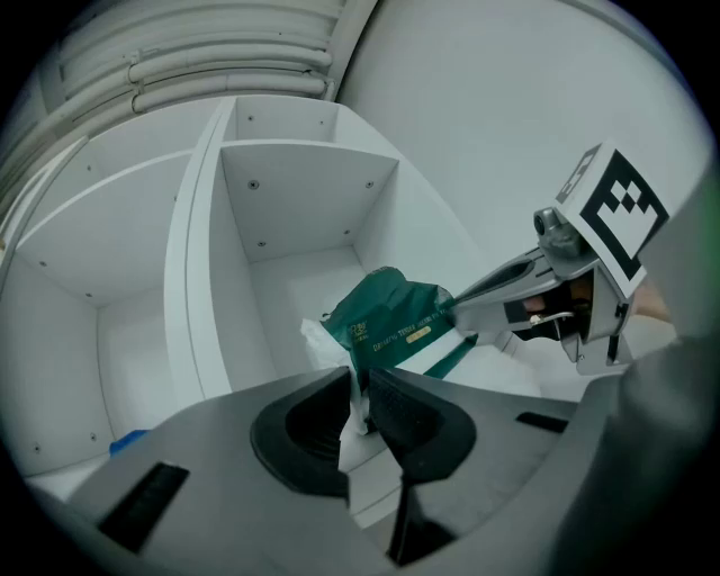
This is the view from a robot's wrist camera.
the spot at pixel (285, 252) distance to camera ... 34.1 cm
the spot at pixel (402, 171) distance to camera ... 24.4 cm
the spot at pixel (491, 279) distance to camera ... 15.2 cm
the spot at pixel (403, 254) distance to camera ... 29.9 cm
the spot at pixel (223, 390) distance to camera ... 6.0 cm
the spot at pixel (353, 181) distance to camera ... 24.9 cm
